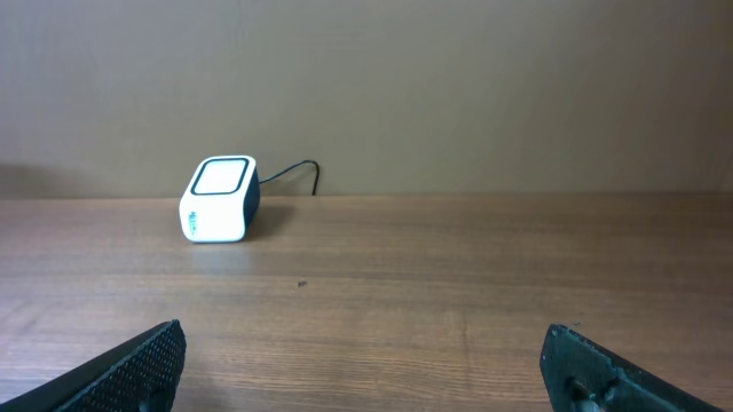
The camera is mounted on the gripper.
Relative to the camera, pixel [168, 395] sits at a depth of 3.4 in.
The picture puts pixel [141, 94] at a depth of 23.5 in.
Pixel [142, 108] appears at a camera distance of 23.9 in.
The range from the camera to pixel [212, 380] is 12.2 in.
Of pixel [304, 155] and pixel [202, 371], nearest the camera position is pixel [202, 371].
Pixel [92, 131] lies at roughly 24.9 in from the camera.
